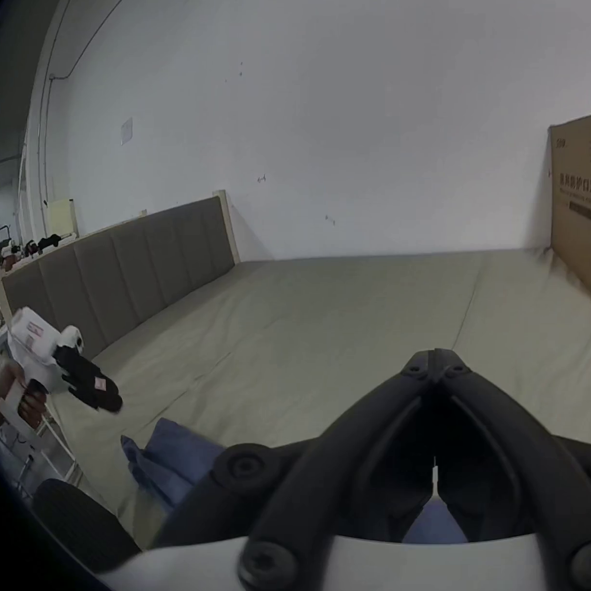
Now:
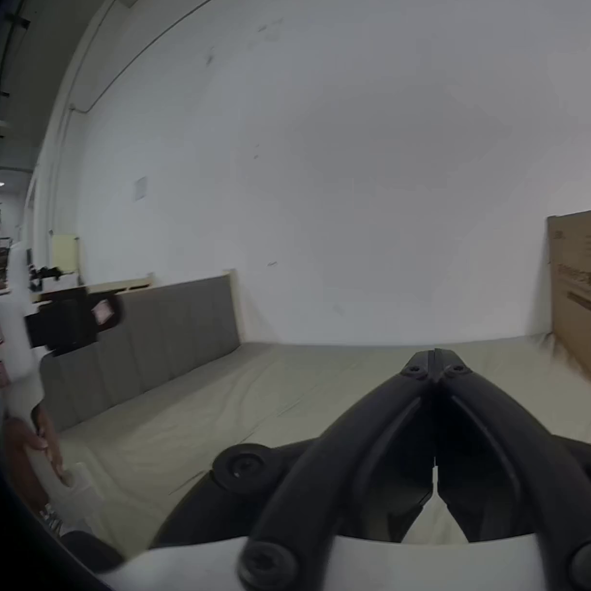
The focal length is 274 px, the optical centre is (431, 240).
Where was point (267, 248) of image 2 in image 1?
[256, 163]
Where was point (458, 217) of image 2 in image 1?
[454, 120]
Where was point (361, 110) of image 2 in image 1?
[352, 15]
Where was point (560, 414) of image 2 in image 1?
[556, 328]
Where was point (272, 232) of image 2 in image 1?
[260, 146]
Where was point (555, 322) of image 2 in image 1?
[554, 236]
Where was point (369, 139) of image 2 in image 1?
[360, 42]
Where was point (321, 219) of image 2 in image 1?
[310, 127]
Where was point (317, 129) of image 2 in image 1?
[305, 38]
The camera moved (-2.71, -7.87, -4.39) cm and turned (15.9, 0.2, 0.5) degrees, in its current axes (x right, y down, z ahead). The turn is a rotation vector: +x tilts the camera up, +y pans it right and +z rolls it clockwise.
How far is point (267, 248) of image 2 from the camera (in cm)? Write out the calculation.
Same point in image 1: (256, 163)
Lens distortion: too large to triangulate
Depth by eye ≈ 117.6 cm
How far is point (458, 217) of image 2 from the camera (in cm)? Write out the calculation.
Same point in image 1: (454, 120)
Lens distortion: too large to triangulate
Depth by eye ≈ 112.1 cm
